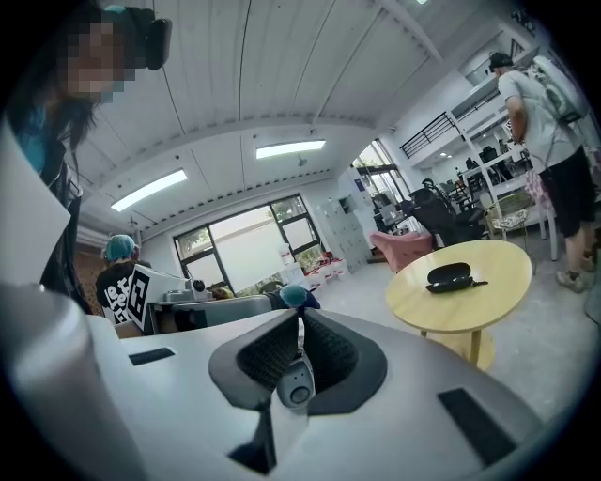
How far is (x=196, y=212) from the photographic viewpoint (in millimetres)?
2765

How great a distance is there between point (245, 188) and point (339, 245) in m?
2.60

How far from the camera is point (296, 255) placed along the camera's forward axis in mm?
3673

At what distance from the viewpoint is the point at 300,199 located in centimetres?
399.1

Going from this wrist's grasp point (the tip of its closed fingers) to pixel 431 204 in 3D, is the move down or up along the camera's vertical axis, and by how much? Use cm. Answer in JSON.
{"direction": "up", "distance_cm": 37.1}

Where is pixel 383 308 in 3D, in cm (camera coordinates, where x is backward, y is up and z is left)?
(-155.4, -88.1, -104.6)

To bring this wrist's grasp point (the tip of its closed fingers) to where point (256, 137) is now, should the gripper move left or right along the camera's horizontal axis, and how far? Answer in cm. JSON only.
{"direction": "left", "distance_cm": 67.3}

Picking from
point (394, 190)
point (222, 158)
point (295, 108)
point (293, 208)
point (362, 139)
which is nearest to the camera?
point (295, 108)

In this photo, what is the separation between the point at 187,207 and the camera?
2579mm

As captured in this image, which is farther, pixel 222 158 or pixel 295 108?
pixel 222 158

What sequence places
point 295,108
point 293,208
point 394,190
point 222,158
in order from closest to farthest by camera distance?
point 295,108
point 222,158
point 293,208
point 394,190

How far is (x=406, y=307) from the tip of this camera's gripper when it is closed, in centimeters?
51.7

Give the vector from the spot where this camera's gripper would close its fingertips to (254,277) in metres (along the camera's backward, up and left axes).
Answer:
(-3.172, -0.872, 1.114)

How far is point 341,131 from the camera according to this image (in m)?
2.35

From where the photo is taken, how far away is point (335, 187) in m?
4.11

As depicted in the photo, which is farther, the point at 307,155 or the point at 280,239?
the point at 280,239

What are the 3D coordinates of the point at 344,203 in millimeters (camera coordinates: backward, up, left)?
(-3542, 936, -1113)

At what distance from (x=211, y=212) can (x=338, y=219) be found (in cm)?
304.3

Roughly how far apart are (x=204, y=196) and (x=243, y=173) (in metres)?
1.00

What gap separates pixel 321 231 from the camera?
3.77 meters

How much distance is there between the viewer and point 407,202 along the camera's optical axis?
3475 mm

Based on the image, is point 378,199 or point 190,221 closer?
point 190,221

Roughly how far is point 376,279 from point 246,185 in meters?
3.37

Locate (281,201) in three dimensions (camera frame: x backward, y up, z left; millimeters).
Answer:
(-3797, 1040, 551)

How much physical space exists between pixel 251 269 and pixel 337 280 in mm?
2071

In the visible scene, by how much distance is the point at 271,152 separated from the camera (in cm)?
188.8

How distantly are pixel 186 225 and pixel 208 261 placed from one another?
986 millimetres
